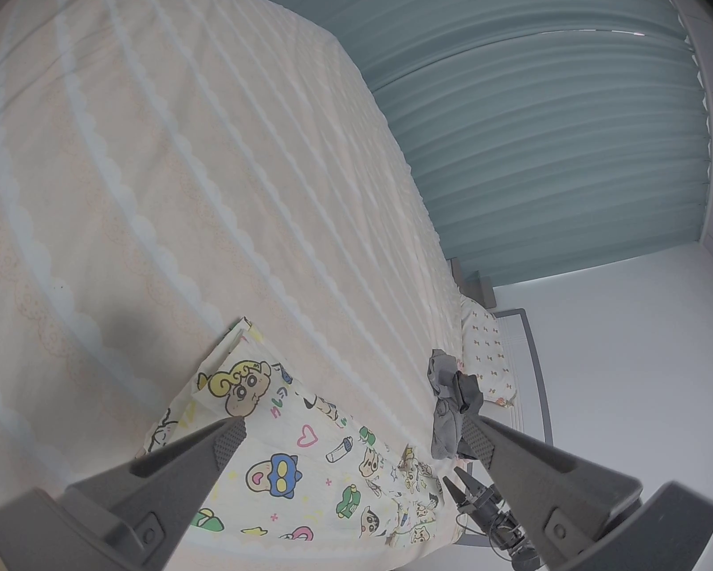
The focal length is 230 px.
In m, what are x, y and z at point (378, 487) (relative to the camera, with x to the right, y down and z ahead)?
(0.034, 0.289, 0.257)

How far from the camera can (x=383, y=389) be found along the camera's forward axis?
37.1 cm

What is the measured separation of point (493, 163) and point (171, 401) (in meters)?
1.658

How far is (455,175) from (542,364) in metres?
1.286

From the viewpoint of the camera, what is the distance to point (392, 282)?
1.693 ft

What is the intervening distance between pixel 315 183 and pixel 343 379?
0.294 meters

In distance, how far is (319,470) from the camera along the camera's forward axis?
18.7 centimetres

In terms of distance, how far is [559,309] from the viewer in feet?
4.396

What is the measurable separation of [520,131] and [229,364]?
1.651 m

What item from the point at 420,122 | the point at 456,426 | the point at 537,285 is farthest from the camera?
the point at 537,285

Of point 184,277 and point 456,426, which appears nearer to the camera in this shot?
point 184,277

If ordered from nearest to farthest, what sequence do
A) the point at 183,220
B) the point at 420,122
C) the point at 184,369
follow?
the point at 184,369 < the point at 183,220 < the point at 420,122

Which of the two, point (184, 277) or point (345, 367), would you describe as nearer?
point (184, 277)

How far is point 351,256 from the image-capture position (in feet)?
1.261

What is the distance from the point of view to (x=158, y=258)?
5.52 inches

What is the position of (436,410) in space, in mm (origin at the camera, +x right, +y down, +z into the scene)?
(244, 369, 608)

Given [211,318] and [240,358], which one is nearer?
[240,358]

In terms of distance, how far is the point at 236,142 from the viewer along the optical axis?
227mm

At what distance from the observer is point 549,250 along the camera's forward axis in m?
1.449

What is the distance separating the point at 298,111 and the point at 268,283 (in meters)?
0.335

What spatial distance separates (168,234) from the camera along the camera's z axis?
150 mm

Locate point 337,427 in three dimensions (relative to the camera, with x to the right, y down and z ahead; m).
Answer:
(-0.019, 0.143, 0.207)

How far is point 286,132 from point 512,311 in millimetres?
1825
